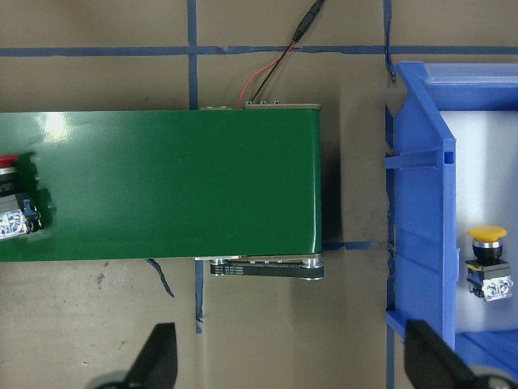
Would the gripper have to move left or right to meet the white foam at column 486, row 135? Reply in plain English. Right, judging by the image.
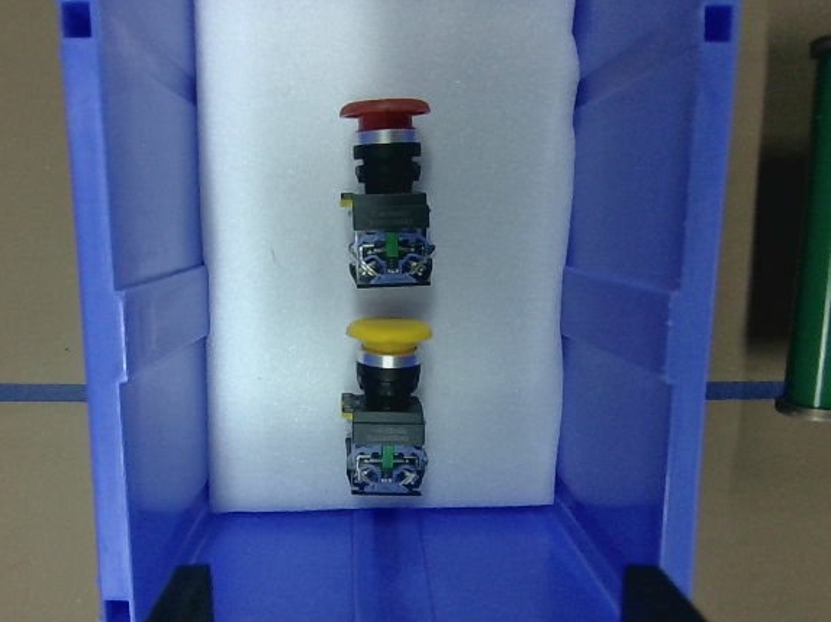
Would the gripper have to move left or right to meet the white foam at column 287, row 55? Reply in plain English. Left, judging by the image.
